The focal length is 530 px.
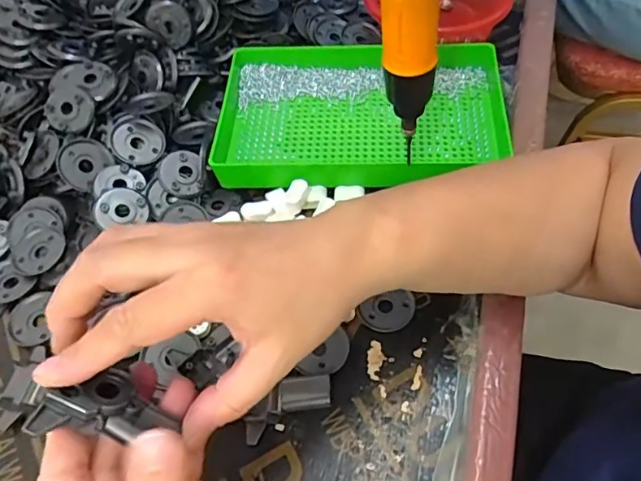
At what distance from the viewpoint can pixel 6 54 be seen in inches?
20.53

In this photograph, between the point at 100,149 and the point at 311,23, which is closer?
the point at 100,149

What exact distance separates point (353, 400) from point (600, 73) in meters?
0.803

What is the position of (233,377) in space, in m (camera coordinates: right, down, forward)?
(-0.040, 0.064, 0.249)

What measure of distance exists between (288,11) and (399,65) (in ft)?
0.986

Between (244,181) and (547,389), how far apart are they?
0.332 meters

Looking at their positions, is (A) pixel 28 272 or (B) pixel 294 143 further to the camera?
(B) pixel 294 143

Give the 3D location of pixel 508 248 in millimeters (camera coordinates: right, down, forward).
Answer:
(116, 5, 317)

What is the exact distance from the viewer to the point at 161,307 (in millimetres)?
227

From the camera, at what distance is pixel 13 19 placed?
1.697 ft

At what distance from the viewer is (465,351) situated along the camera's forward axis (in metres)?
0.367

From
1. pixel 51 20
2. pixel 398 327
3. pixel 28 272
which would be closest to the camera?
pixel 398 327

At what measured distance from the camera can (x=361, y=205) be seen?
0.293 meters

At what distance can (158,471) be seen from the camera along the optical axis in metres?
0.213

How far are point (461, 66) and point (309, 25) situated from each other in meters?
0.166

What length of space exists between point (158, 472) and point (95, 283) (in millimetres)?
84

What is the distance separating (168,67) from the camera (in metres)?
0.483

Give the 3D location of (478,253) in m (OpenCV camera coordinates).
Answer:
(0.096, 0.008, 0.314)

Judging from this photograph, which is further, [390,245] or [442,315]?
[442,315]

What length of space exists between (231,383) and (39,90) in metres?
0.380

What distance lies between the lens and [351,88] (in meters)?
0.500

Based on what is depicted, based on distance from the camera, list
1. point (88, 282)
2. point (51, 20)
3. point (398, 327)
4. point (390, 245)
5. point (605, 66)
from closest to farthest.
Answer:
1. point (88, 282)
2. point (390, 245)
3. point (398, 327)
4. point (51, 20)
5. point (605, 66)

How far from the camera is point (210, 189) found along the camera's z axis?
1.508 feet
